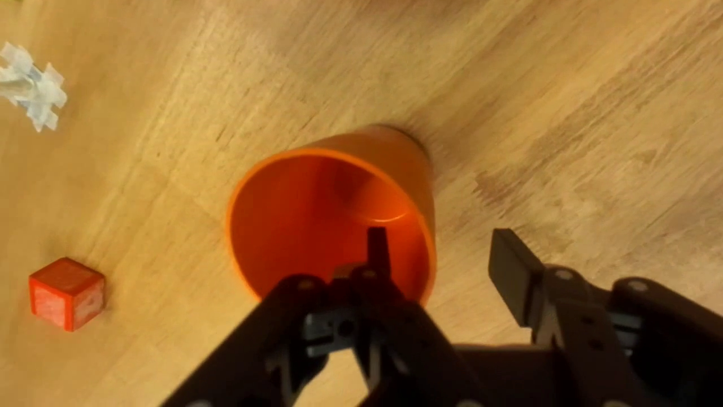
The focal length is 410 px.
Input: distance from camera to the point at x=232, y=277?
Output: 27.7 centimetres
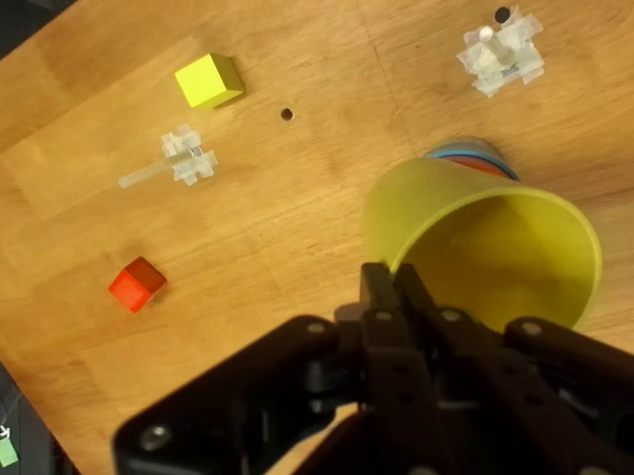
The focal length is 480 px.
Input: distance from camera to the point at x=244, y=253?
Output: 44.0 centimetres
